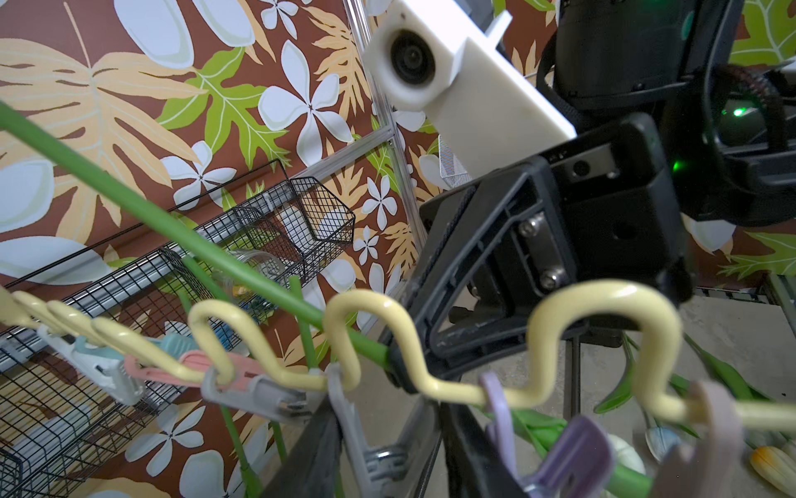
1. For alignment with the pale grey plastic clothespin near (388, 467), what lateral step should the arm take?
left: 0.002 meters
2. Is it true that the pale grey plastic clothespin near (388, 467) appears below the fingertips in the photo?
yes
